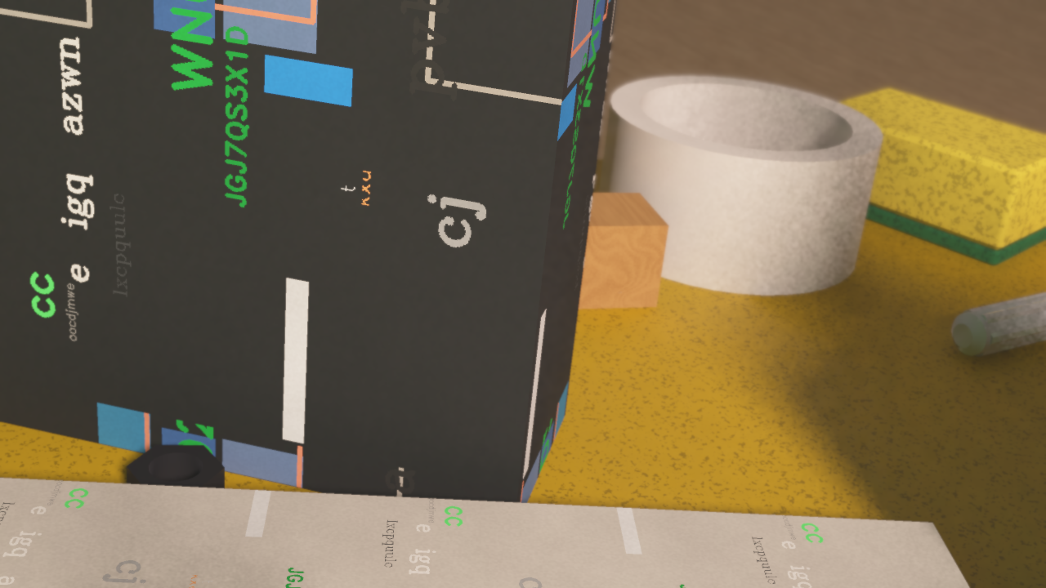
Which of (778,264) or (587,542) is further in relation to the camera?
(778,264)

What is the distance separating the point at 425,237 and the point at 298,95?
0.040 m

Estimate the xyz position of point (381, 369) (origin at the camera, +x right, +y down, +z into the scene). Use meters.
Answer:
(-0.032, 0.017, 0.309)

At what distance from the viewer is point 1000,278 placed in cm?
49.4

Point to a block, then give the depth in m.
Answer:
(623, 252), 0.430 m

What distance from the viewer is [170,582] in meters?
0.267

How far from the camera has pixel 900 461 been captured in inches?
14.48

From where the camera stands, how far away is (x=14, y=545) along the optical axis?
27.3 cm

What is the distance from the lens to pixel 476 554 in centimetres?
28.5

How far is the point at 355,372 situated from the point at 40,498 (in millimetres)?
73

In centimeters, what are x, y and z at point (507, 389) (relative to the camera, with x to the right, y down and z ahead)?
(-0.3, 2.1, 30.3)

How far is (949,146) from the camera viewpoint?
506 mm

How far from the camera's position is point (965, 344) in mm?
427

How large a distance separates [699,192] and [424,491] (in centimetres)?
17.2

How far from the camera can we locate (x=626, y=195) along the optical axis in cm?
45.1

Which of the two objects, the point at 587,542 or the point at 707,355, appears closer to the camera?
the point at 587,542

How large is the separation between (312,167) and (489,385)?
0.062m
